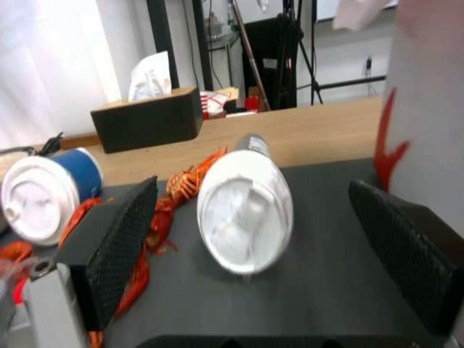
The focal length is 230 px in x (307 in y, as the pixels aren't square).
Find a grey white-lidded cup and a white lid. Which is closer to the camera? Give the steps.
Grey white-lidded cup: at (244, 212), depth: about 20.1 cm
White lid: at (44, 196), depth: about 28.8 cm
Depths: 20.1 < 28.8
Closer to the camera: grey white-lidded cup
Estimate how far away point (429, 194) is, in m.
0.162
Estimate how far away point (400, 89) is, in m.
0.196
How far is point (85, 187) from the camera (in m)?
0.342
